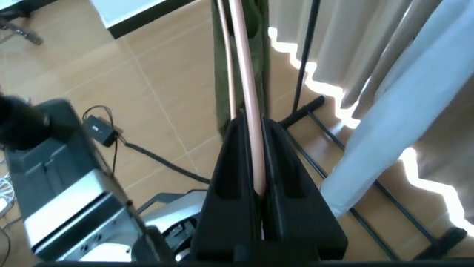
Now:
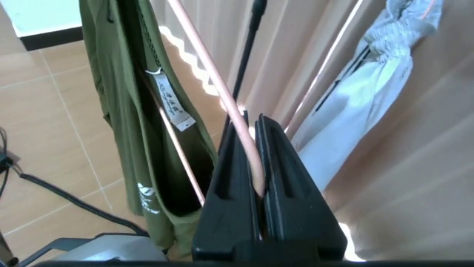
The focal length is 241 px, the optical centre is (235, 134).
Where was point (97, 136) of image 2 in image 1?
[178, 107]
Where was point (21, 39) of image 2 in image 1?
[108, 30]
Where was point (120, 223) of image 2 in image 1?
[205, 182]
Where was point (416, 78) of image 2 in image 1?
out of view
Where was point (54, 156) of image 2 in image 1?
[147, 127]
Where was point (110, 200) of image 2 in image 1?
[195, 162]
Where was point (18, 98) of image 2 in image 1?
[114, 81]
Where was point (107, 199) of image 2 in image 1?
[193, 161]
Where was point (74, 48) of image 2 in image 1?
[149, 29]
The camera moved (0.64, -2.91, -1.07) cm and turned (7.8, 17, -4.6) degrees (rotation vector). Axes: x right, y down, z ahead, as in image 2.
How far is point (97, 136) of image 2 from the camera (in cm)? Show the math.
Same point in image 1: (178, 107)
Lens distortion: small
With the camera's turn undone = (178, 107) rotated by (-7.8, -17, 4.6) degrees = (96, 131)
Disparity in y = 131 − 136 = -5 px, too small to triangulate
Depth by eye ≈ 117.2 cm
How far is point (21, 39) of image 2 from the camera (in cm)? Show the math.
Same point in image 1: (108, 30)
Lens distortion: small
With the camera's turn undone = (108, 30) rotated by (-7.8, -17, 4.6) degrees = (18, 34)
Disparity in y = 34 − 39 = -5 px, too small to triangulate
Depth by eye ≈ 136.7 cm
